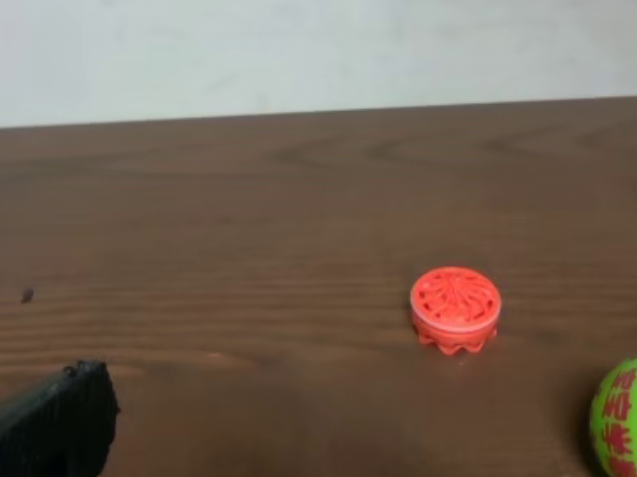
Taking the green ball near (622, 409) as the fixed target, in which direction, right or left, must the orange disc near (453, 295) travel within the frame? right
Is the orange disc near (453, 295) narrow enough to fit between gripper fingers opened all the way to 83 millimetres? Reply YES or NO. YES
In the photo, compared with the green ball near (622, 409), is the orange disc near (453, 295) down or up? up
